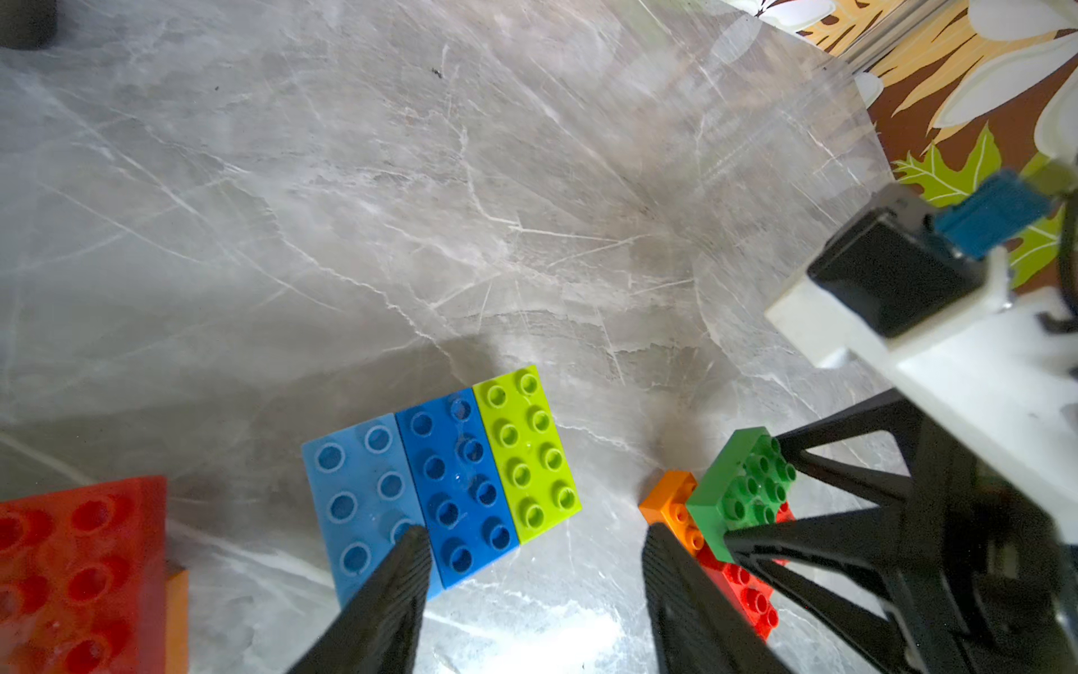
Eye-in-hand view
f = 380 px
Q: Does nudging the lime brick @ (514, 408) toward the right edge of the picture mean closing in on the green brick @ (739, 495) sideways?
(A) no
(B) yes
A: B
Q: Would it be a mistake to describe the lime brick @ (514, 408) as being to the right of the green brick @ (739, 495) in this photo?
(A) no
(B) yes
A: B
